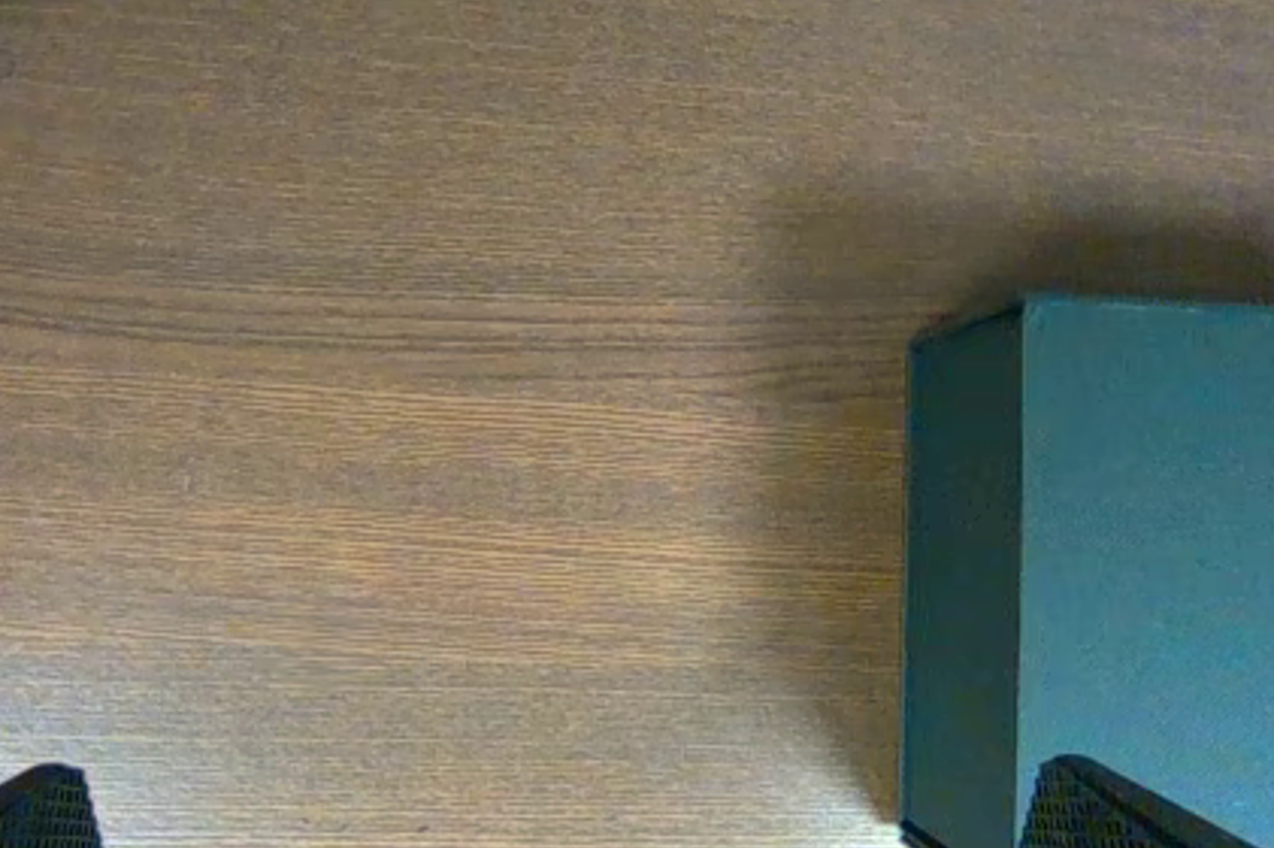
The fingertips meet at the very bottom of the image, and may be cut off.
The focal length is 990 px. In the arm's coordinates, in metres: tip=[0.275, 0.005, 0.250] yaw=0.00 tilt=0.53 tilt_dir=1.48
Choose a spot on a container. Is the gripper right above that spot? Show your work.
Container: at (1263, 586)
Spot straight below the gripper: (527, 608)
Offset right in the image ≈ 0.217 m
Offset up in the image ≈ 0.013 m
Image right, in the arm's axes = (cos(yaw), sin(yaw)) = (cos(0.00), sin(0.00)) = (1.000, 0.000)
Image up, in the arm's axes = (-sin(yaw), cos(yaw)) = (0.000, 1.000)
Move = offset right × image right + offset up × image up = 0.217 × (1.000, 0.000) + 0.013 × (0.000, 1.000) = (0.217, 0.013) m
New position = tip + move = (0.275, 0.005) + (0.217, 0.013) = (0.492, 0.018) m
Length of the move = √(0.217² + 0.013²) = 0.217 m
Lined up (within 0.02 m)? 0.217 ≥ 0.02, so no
